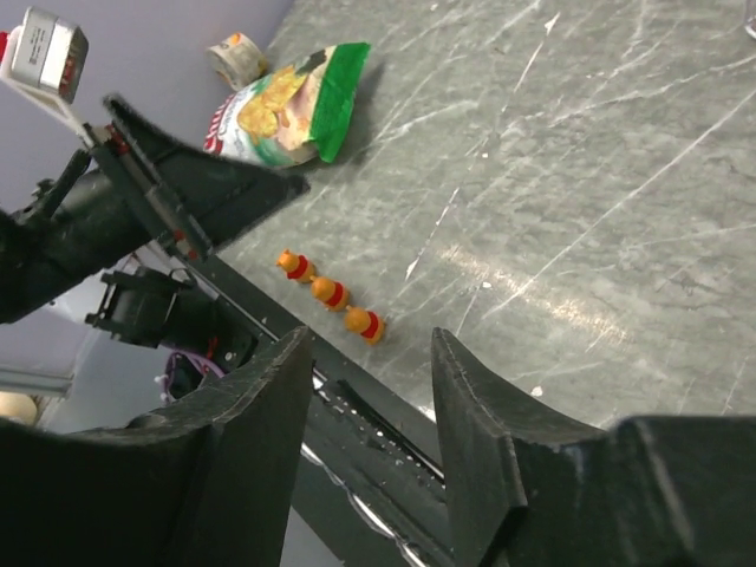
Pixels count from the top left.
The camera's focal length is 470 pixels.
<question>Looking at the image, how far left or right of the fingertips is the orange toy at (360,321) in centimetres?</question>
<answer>2.2 to the left</answer>
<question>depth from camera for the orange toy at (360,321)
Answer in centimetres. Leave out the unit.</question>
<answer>45.1</answer>
